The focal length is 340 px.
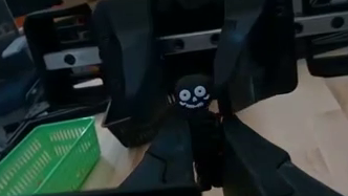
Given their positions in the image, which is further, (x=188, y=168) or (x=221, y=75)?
(x=221, y=75)

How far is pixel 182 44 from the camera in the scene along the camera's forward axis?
176 mm

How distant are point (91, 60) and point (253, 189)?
136 mm

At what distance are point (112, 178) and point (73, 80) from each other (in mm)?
276

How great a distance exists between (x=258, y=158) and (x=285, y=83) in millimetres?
95

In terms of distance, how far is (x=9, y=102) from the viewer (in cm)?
196.7

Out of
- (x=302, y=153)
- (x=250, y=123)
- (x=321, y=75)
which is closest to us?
(x=321, y=75)

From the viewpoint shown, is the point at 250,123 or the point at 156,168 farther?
the point at 250,123

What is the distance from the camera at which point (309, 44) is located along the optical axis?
0.578ft

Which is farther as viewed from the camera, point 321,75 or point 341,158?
point 341,158

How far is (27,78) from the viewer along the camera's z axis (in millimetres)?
2125

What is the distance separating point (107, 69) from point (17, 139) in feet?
1.69

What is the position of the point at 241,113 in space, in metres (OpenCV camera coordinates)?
(0.095, 0.021, 0.475)

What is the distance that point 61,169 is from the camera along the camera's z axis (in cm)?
42.0

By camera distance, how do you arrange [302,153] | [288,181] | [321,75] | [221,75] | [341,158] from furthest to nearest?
[302,153]
[341,158]
[321,75]
[221,75]
[288,181]

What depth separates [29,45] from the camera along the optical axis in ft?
0.61

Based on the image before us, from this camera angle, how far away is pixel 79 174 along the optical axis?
1.503 ft

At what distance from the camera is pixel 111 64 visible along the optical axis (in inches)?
6.46

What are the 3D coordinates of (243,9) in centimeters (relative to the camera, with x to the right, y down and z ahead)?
(3.0, -3.9, 14.4)

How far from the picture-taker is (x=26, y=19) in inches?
7.13

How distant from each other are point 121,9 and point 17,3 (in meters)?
4.59

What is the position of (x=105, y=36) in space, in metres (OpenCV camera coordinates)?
(-0.033, -0.030, 0.163)

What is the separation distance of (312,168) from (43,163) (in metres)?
0.37
